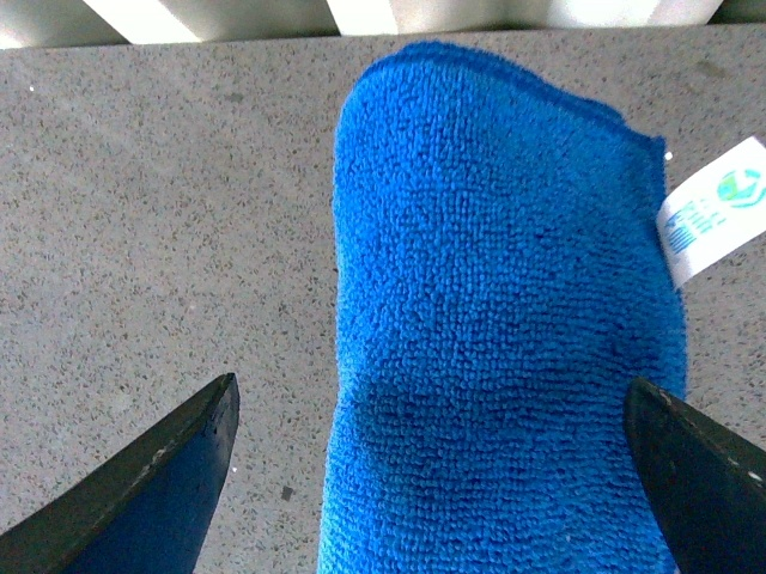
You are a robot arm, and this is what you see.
Query: How much does the wrist need to advance for the fingertips to be even with the towel at (506,295) in inches? Answer in a sentence.
Result: Projected onto the approach axis, the distance from the fingertips to the towel at (506,295) comes to 0.5 inches.
Query: lateral delta fingertips to the towel at (506,295)
Give it in inches. Answer in a sentence.
Result: To be in line with the towel at (506,295), the fingertips should slide 0.7 inches to the right.
Query: Which direction, up or down in its own view, must the hand go to point right at the towel at (506,295)? Answer in a sentence.
Result: As shown by the wrist cam, the gripper reaches the towel at (506,295) in aim by moving up.
